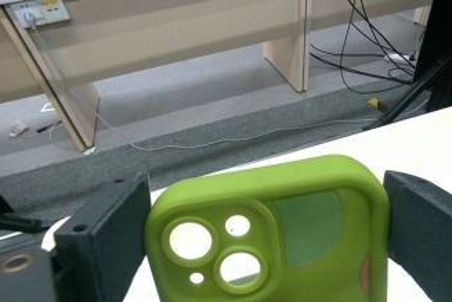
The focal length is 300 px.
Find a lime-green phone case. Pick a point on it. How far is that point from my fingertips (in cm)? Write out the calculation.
Where the fingertips would meet: at (265, 186), depth ≈ 11.4 cm
Lime-green phone case: at (266, 236), depth ≈ 8.9 cm
Ahead = object depth − fingertip depth = 8.9 − 11.4 = -2.5 cm
Right of the fingertips ≈ -0.2 cm
Down from the fingertips ≈ 1.3 cm
Total distance = √(ahead² + right² + down²) = √((-2.5)² + (-0.2)² + 1.3²) = 2.8 cm
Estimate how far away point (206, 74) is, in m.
2.01
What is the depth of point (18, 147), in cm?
160.6
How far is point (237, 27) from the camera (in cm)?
140.2
